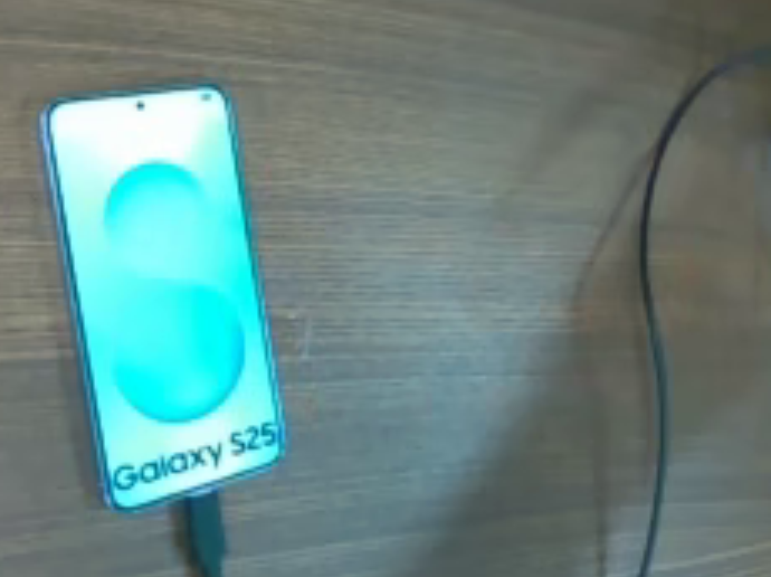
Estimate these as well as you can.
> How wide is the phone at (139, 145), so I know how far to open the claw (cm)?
6.7 centimeters.
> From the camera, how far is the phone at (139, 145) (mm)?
383 millimeters.
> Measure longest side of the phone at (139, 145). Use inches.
5.7 inches.
